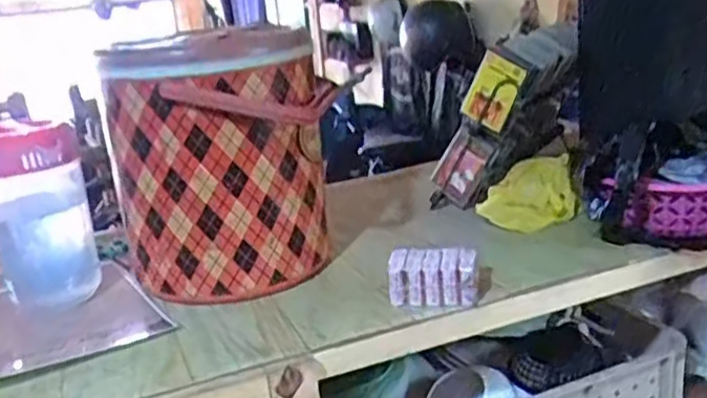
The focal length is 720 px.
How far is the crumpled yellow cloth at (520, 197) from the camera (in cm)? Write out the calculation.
Endpoints: (475, 205), (578, 205)
Real size ≈ 15.6 cm
Size in the image = 578 - 475 = 103 px
Depth = focal length * real size / size in the image = 720 * 15.6 / 103 = 109.0 cm
